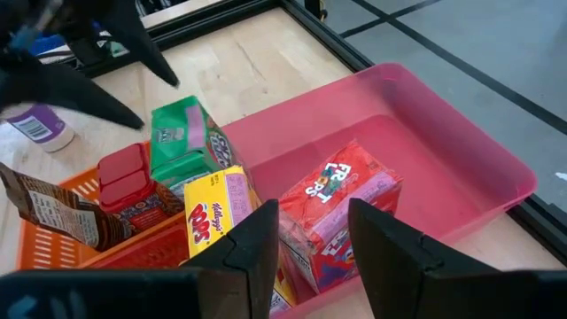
**Question:** Does the end effector need a leftward or rightward shift to align with the pink plastic tray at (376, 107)?
**Answer:** right

**Question:** Guess how far the green carton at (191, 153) is from the lens. In cm, please.
**Answer:** about 19.7 centimetres

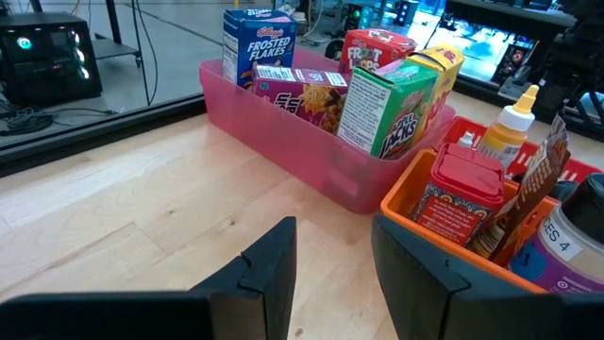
**Question:** Does the end effector need a leftward or rightward shift to align with the yellow-capped bottle?
**Answer:** right

**Question:** Guess how far the yellow-capped bottle is from the lens. In cm, please.
**Answer:** about 28.9 centimetres

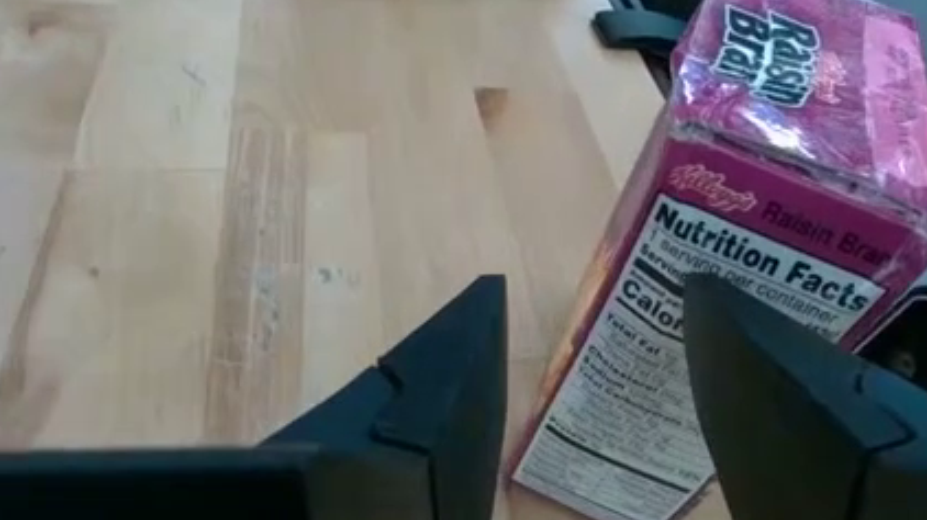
**Question:** Does the end effector need a leftward or rightward shift to align with the pink cereal box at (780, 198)?
**Answer:** right

**Question:** Guess how far the pink cereal box is from the lens. In cm, please.
**Answer:** about 10.2 centimetres

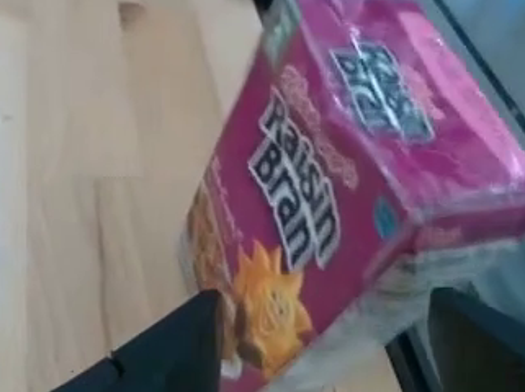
**Question:** Guess how far the pink cereal box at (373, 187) is from the lens. In cm, please.
**Answer:** about 10.2 centimetres

